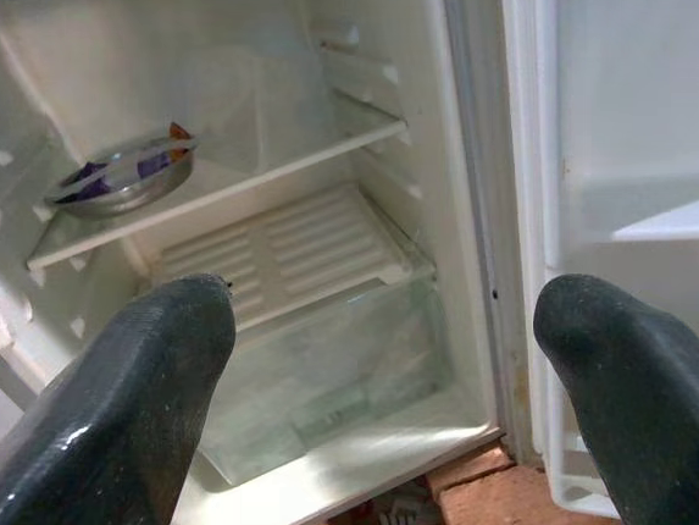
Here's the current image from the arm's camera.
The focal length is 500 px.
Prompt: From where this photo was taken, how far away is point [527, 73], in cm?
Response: Somewhere near 25.2 cm.

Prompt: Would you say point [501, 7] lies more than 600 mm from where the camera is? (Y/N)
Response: N

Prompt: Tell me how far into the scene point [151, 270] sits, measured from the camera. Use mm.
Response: 649 mm or so.

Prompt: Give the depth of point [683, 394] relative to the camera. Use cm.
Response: 6.0 cm or so.

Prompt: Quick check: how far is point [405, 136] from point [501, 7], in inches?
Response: Close to 7.9 in.

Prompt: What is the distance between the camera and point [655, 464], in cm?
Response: Depth: 6.7 cm.

